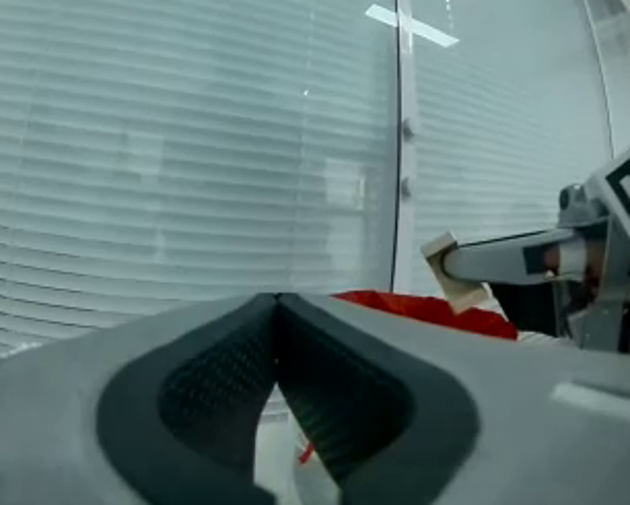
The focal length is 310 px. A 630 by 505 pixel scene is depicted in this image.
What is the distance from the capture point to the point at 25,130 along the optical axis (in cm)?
25.7

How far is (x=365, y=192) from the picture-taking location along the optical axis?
0.464 m

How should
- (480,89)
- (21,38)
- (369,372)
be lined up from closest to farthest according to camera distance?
1. (369,372)
2. (21,38)
3. (480,89)

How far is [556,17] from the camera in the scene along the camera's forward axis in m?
0.684

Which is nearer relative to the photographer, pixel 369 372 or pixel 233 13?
pixel 369 372

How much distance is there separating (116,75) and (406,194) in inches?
17.80

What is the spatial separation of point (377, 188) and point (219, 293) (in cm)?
27.5

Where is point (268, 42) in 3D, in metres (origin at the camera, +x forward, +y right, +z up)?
(0.358, -0.061, 0.287)

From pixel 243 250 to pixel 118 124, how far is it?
0.735ft

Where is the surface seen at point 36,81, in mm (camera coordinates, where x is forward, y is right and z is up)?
(246, -337, 180)

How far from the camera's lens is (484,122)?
1.824 feet

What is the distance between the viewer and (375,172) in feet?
1.527

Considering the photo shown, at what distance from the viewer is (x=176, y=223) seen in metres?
0.360

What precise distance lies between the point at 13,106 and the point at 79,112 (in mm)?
88

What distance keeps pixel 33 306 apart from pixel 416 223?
557 mm

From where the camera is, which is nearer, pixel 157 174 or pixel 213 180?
pixel 157 174

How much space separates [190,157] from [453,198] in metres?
0.449

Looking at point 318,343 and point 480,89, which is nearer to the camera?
point 318,343

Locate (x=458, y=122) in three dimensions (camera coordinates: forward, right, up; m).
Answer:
(0.522, 0.274, 0.226)

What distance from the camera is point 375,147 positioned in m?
0.458

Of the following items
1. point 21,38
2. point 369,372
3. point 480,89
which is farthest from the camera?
point 480,89

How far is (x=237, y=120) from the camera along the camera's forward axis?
365 mm

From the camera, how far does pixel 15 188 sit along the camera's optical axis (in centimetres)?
26.8
